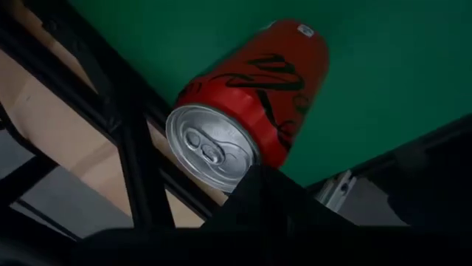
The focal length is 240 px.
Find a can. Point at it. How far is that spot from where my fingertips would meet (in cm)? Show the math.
Where the fingertips would meet: at (259, 177), depth ~ 11.0 cm
Can: at (234, 119), depth ~ 10.1 cm
Ahead = object depth - fingertip depth = 10.1 - 11.0 = -0.9 cm
Right of the fingertips ~ -1.1 cm
Down from the fingertips ~ -2.6 cm
Straight-line distance = sqrt(ahead**2 + right**2 + down**2) = sqrt((-0.9)**2 + (-1.1)**2 + (-2.6)**2) = 3.0 cm
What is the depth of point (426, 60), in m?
0.192
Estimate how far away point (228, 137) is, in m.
0.106
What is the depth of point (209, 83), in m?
0.107
